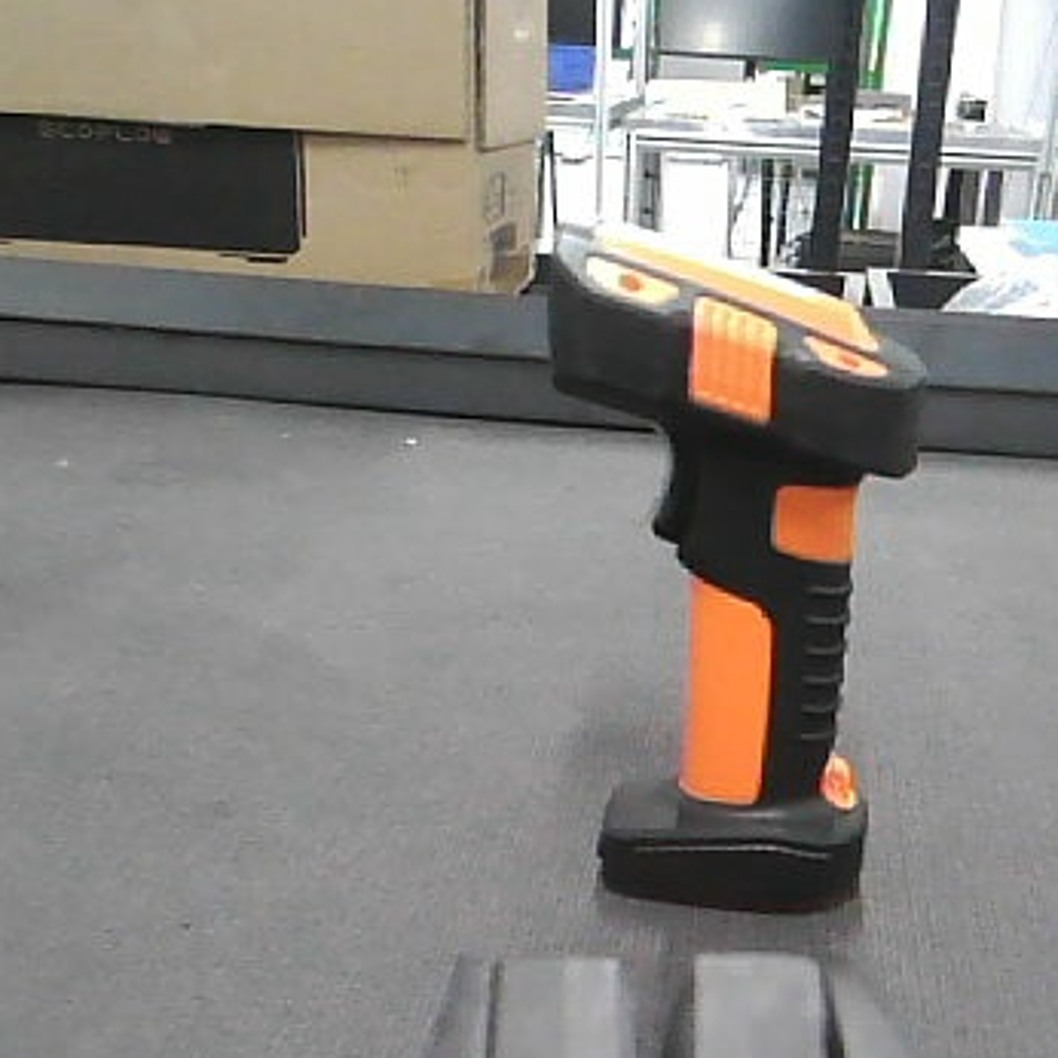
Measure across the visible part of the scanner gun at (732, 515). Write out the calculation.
True span ≈ 18.0 cm
Endpoints: (732, 264), (732, 906)
Span in the image = 906 - 264 = 642 px
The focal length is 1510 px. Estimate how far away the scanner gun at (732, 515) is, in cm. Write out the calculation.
Distance from the camera = focal length × true span / span in the image = 1510 × 18.0 / 642 = 42.3 cm
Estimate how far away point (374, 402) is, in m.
0.949
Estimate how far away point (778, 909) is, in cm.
43.9
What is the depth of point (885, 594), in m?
0.689
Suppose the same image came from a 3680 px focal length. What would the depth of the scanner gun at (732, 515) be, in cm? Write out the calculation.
Distance from the camera = focal length × true span / span in the image = 3680 × 18.0 / 642 = 103.2 cm
